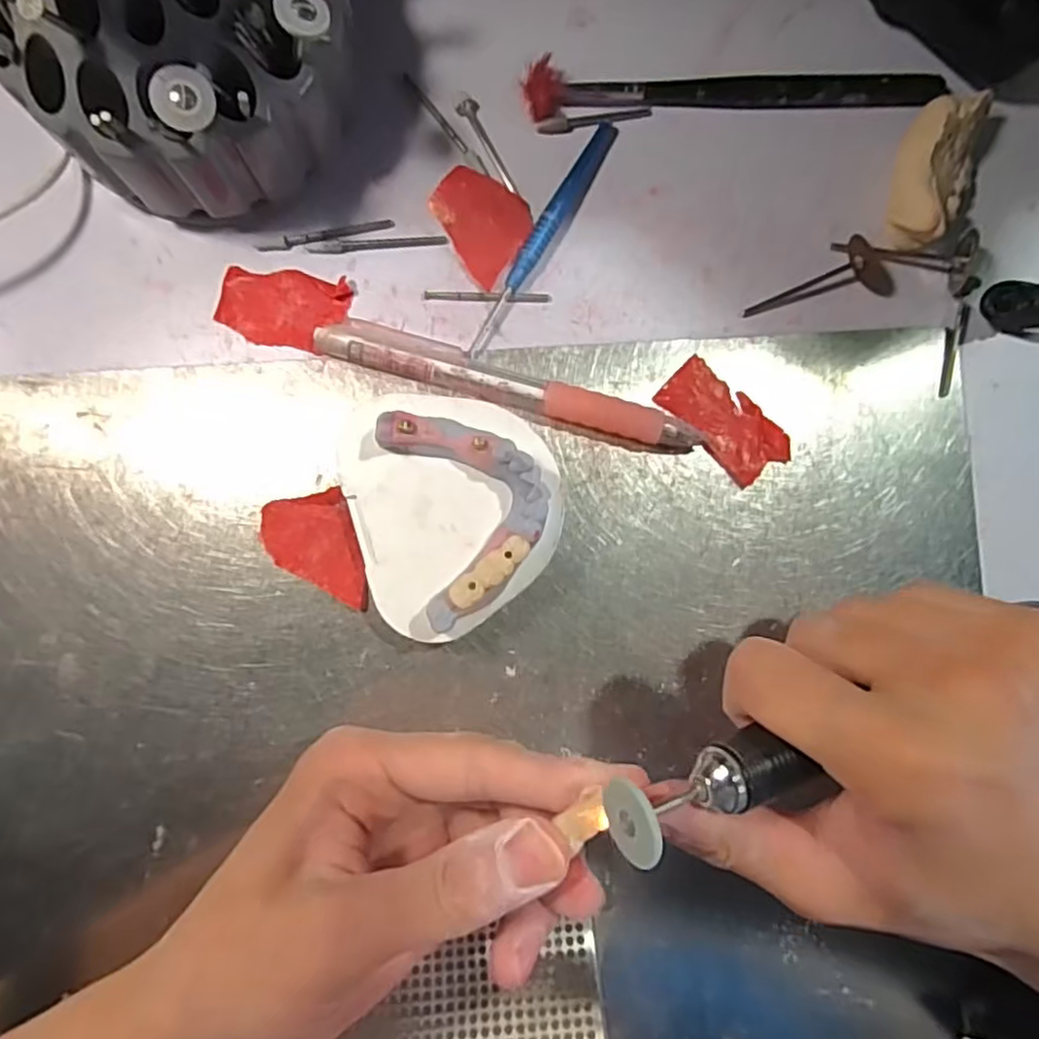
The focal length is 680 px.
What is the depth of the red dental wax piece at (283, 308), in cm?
23.5
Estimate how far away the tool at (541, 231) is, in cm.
23.8
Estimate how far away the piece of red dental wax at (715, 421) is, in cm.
23.9
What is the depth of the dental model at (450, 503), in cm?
21.9
